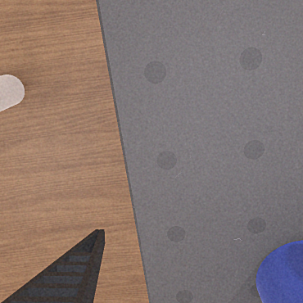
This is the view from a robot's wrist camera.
The photo places the spot at pixel (259, 113) at a depth of 21.1 cm.
From the lens, the spot at pixel (290, 5) is about 19.0 cm away.
The camera is separated from the spot at pixel (36, 266) by 117.3 cm.
In this image, the depth of the spot at pixel (56, 250) is roughly 114.8 cm.
Relative to the camera, the spot at pixel (242, 139) sits at a depth of 21.6 cm.
The spot at pixel (168, 16) is at a depth of 19.3 cm.
